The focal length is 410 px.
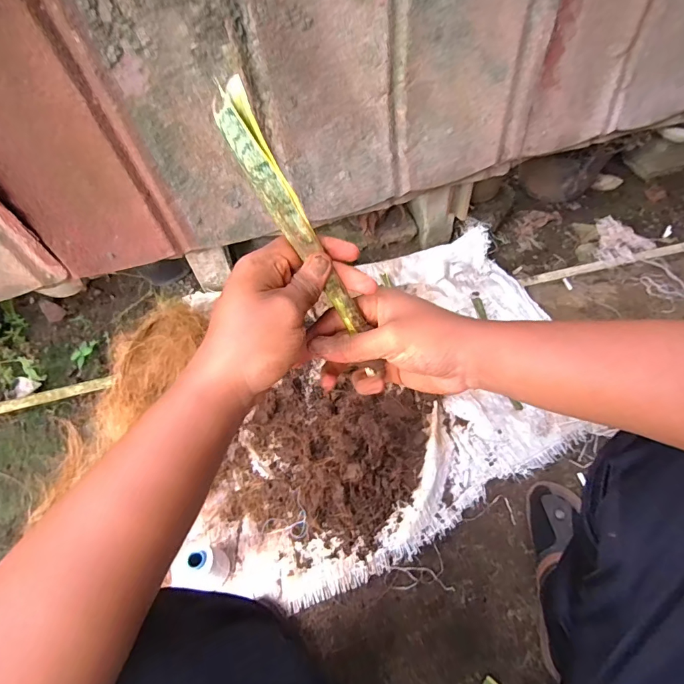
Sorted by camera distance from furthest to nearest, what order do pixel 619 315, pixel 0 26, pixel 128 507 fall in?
pixel 619 315 → pixel 0 26 → pixel 128 507

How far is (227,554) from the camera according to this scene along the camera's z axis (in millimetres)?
678

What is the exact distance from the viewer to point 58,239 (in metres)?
0.62

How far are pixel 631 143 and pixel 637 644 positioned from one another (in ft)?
3.08

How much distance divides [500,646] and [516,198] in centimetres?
95.3

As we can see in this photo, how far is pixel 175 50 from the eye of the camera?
49.4 centimetres

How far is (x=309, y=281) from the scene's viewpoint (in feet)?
0.97

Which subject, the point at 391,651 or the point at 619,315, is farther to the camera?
the point at 619,315

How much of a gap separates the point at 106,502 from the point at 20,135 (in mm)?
528

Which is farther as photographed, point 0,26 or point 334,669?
point 334,669

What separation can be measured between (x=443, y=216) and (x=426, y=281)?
145 millimetres

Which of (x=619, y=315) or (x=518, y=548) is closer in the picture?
(x=518, y=548)

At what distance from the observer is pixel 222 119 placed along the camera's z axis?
0.26 metres

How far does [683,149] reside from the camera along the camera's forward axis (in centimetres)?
98.8

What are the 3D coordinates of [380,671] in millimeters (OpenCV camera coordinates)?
(55, 478, 595)

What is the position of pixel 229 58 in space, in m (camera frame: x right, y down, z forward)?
(-0.139, -0.350, 0.506)

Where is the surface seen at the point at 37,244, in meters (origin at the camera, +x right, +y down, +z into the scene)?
(-0.459, -0.147, 0.618)

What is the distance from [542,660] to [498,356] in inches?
21.99

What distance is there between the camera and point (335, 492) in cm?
70.4

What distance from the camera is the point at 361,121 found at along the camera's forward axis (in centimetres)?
62.7

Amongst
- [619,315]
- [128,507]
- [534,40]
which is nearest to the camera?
[128,507]

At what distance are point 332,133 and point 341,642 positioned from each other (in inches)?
30.30

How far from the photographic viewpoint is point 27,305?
0.94 m
